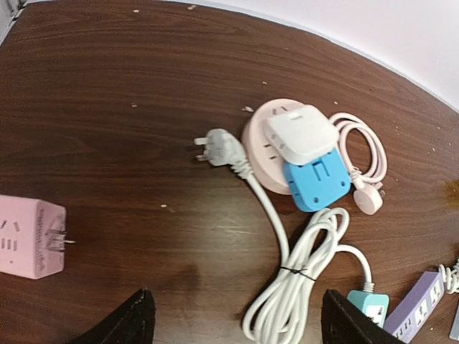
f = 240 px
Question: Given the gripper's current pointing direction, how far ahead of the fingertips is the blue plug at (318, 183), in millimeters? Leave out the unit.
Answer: 135

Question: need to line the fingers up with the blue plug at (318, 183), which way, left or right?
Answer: right

